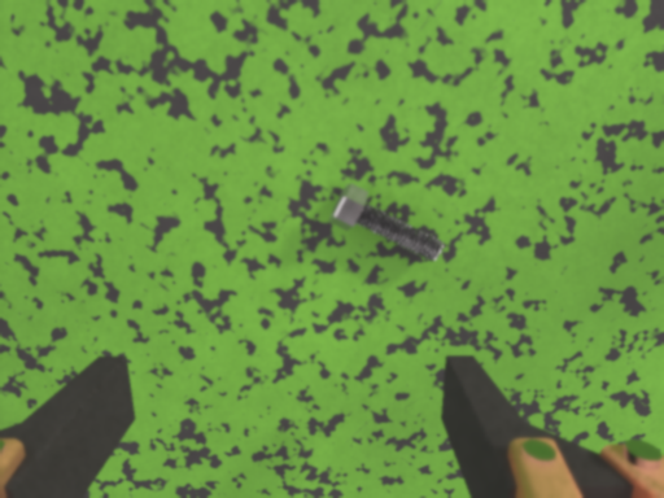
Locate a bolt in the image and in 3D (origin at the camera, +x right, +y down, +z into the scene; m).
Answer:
[381, 223], at (0.012, -0.006, 0.105)

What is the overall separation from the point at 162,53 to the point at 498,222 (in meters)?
0.089

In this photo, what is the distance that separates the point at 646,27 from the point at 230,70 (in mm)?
93

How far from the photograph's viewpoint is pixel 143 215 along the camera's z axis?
0.366ft

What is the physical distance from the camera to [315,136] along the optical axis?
4.15 inches

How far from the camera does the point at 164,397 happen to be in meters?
0.129

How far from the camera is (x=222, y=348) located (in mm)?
123

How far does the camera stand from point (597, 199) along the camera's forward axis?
11.0 centimetres

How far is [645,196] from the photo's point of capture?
0.110m

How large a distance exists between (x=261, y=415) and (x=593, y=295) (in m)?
0.099

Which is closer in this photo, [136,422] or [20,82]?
[20,82]

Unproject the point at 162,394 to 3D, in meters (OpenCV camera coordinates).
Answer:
(-0.049, 0.042, 0.128)

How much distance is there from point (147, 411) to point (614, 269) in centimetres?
13.6

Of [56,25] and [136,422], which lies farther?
[136,422]

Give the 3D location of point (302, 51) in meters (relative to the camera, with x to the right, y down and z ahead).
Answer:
(-0.007, -0.044, 0.099)

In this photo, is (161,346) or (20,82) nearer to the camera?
(20,82)

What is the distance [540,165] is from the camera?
0.107 metres

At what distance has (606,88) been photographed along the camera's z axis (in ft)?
0.334
